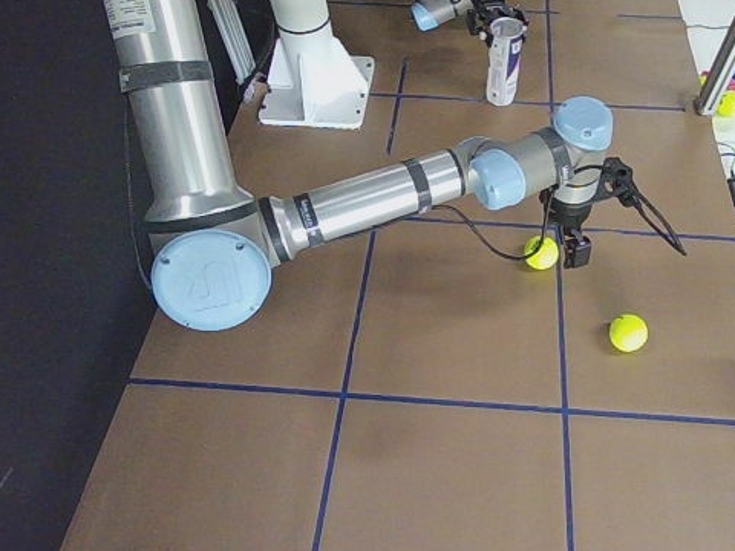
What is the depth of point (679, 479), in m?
0.94
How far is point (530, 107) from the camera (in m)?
1.45
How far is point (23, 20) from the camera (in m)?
0.81
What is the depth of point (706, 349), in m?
1.07
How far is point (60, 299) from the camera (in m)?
0.96
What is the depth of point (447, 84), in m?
1.50
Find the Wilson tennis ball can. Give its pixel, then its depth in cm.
(507, 32), 134.5 cm
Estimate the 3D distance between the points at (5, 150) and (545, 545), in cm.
99.3
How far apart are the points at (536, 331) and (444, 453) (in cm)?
28.8
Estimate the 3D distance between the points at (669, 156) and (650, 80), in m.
0.28
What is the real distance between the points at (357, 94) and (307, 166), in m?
0.25
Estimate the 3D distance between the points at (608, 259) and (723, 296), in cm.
23.4
